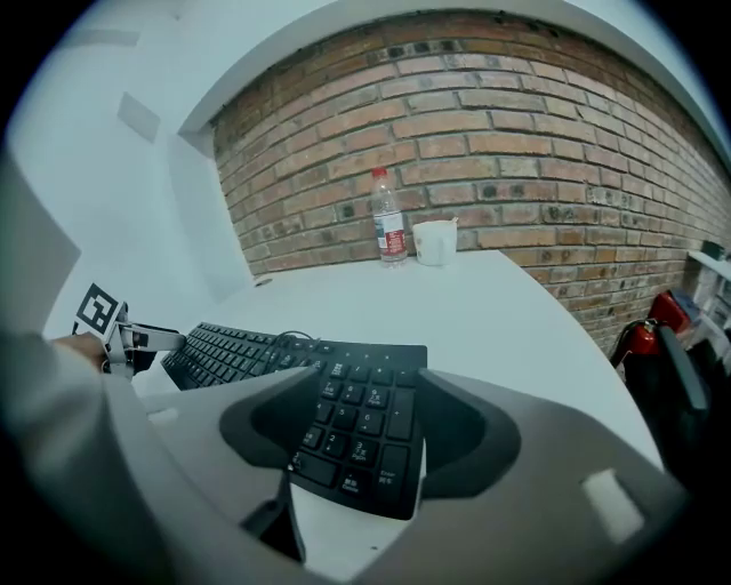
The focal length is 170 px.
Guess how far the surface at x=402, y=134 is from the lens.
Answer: approx. 32.2 cm
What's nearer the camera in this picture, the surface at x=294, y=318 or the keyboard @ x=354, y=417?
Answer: the keyboard @ x=354, y=417
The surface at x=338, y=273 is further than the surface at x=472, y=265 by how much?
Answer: approx. 12.1 cm
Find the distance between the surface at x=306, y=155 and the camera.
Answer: approx. 40.1 cm
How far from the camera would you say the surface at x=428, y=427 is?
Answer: approx. 7.3 cm
